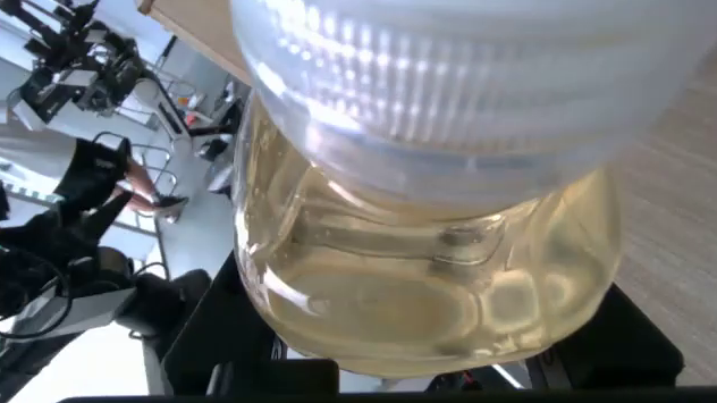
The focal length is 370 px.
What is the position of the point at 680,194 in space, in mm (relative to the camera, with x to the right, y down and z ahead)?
(247, -5, 280)

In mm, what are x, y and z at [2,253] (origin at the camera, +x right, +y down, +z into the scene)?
(-437, 64, 448)

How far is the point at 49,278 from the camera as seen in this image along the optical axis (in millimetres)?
473

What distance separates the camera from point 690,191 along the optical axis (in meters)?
0.28

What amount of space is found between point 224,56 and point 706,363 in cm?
92.0

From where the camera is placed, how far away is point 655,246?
277 mm

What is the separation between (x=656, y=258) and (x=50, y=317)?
67.2cm

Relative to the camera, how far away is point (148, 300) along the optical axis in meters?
0.53

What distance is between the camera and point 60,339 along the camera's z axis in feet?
1.70

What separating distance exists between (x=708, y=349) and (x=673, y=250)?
68 mm

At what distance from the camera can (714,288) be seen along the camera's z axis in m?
0.25

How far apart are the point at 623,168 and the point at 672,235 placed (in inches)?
2.62

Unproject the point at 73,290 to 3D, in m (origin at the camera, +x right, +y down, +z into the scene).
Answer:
(-0.379, 0.118, 0.484)

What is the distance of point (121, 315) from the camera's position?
0.52 meters

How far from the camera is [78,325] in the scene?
1.613 feet

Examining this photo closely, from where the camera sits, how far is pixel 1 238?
1.482ft
